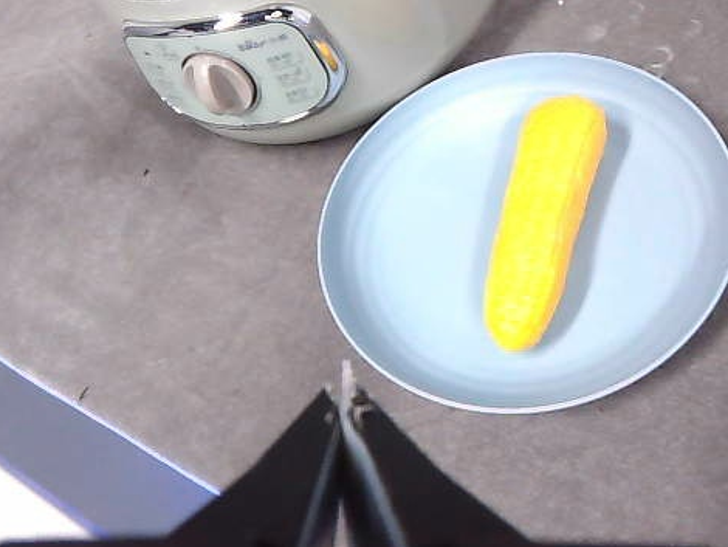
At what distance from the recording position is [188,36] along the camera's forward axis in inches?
13.55

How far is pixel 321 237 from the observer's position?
1.235 ft

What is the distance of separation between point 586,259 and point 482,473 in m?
0.114

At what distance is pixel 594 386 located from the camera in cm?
30.1

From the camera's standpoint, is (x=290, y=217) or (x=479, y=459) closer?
(x=479, y=459)

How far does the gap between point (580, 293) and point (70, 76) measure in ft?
1.454

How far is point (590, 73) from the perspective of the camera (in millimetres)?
370

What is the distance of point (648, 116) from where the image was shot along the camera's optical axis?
357 mm

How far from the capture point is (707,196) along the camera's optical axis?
330 millimetres

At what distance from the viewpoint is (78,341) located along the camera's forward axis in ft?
1.413

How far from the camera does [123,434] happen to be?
1.278 feet

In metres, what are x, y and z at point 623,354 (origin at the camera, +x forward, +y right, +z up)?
(0.311, 0.114, -0.035)

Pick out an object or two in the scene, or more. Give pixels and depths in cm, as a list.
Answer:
- plate (409, 240): 37.9 cm
- corn (542, 219): 31.8 cm

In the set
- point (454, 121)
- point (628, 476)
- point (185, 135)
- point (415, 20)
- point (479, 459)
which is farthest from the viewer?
point (185, 135)

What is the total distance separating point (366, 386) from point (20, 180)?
1.100 feet

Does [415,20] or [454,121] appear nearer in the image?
[415,20]

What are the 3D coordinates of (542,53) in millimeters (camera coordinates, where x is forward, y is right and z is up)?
(378, 96, 118)

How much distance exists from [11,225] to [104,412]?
18.7 cm
